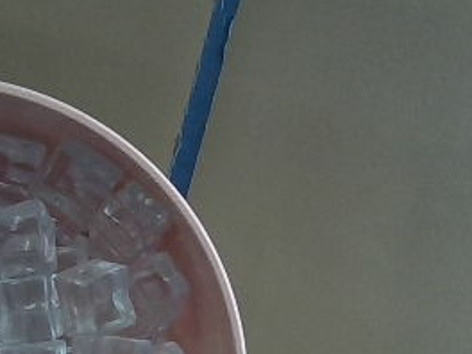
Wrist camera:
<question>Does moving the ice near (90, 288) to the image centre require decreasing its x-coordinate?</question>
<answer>no</answer>
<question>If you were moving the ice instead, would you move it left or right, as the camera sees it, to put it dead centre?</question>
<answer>right</answer>
